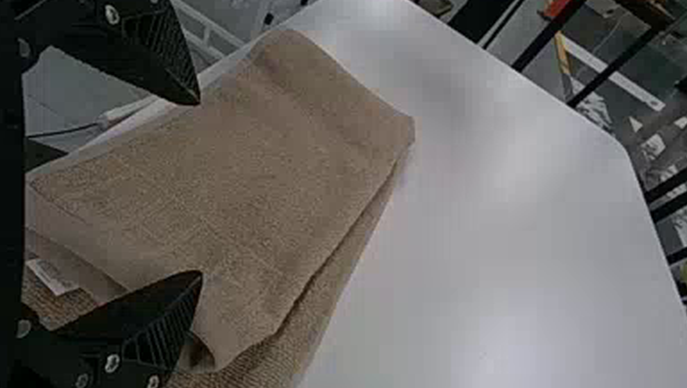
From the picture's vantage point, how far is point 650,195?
70.79 inches

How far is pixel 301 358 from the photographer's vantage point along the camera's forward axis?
23.2cm

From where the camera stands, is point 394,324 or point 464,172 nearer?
point 394,324

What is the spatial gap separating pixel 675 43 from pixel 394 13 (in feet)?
30.543

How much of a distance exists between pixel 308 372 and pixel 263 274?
65 millimetres

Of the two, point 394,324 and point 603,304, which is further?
point 603,304

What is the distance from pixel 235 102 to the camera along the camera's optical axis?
33.6 centimetres

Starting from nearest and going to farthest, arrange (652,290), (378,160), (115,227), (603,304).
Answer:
1. (115,227)
2. (378,160)
3. (603,304)
4. (652,290)

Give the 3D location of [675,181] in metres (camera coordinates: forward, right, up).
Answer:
(1.716, 1.502, 0.057)

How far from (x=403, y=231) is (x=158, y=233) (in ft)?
0.643

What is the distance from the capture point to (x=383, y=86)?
1.568 feet

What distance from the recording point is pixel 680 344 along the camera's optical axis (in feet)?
1.350

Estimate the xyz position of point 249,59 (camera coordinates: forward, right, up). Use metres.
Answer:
(0.372, -0.090, 0.130)

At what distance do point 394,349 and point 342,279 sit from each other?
0.059m

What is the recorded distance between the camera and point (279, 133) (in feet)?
1.097

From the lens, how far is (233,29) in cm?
191.2

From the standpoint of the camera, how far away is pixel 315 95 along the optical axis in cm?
36.4

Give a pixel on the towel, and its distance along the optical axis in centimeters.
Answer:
[251, 168], 29.9 centimeters

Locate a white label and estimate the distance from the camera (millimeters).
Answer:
(50,276), 206 millimeters
